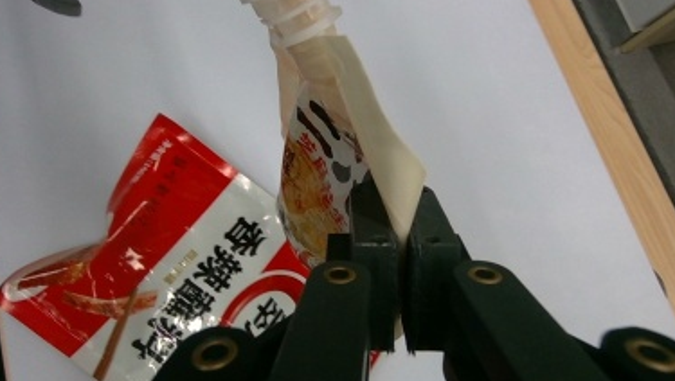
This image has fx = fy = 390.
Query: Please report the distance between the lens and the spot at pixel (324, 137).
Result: 111 mm
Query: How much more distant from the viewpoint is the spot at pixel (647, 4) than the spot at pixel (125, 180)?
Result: 904 mm
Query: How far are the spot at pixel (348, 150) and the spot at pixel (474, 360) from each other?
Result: 59 mm
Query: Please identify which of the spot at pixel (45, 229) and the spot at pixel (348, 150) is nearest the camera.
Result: the spot at pixel (348, 150)
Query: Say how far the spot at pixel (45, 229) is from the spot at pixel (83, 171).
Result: 44 mm
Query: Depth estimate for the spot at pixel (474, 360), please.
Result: 63 mm
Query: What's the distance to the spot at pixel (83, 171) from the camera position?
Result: 276 mm
